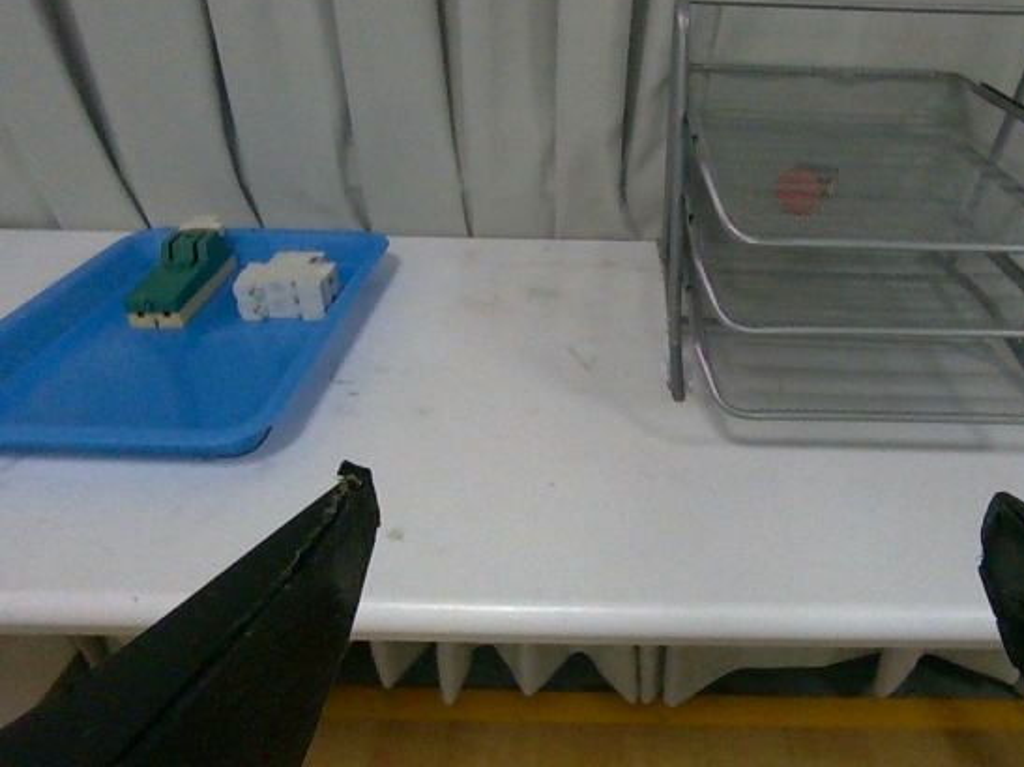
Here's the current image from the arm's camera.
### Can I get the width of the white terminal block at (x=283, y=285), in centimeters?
about 8.4 cm

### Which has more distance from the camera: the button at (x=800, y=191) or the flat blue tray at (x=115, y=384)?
the button

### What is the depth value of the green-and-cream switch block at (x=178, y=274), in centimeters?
about 64.0 cm

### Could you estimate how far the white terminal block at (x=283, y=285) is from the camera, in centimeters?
about 61.8 cm

